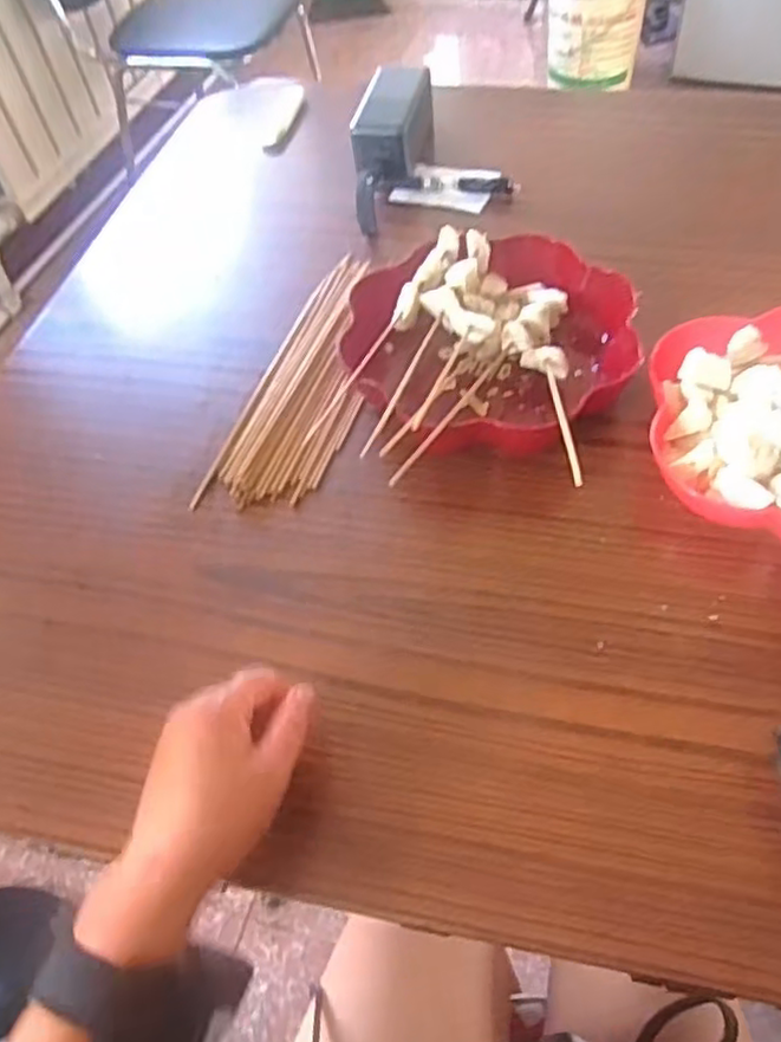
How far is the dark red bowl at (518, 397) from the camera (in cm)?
54.0
